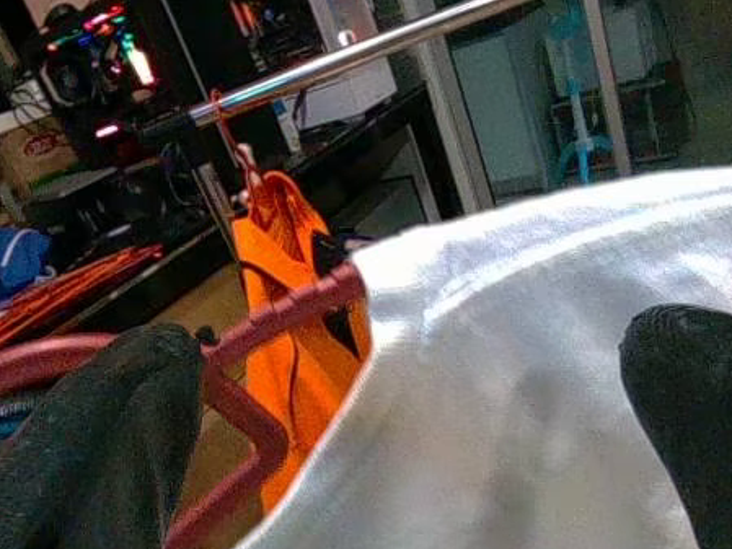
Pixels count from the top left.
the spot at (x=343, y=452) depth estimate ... 15.2 cm
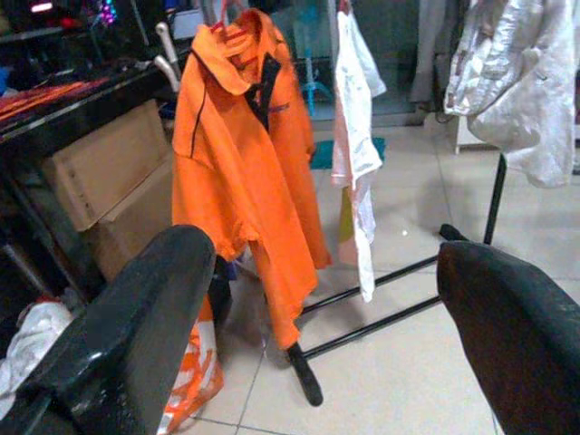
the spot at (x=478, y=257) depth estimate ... 8.4 cm
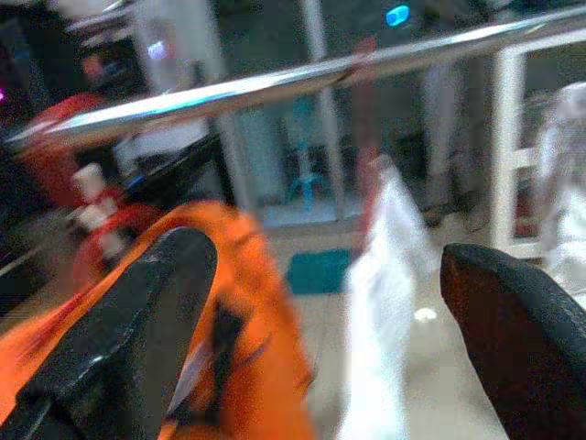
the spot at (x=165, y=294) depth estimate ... 7.0 cm
